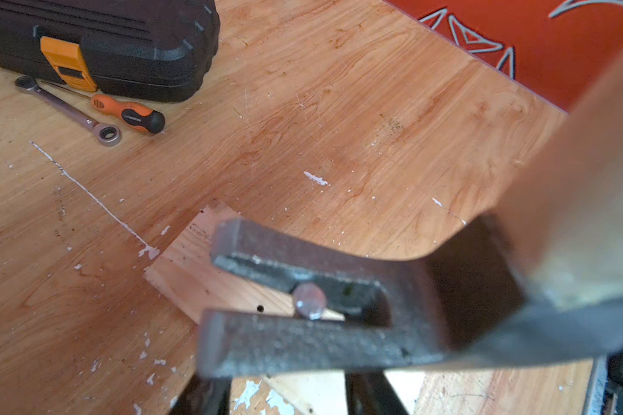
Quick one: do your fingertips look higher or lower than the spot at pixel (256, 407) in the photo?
higher
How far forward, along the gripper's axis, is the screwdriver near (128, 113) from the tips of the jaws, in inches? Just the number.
9.2
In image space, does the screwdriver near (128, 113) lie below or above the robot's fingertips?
above
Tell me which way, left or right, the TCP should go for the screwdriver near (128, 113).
left
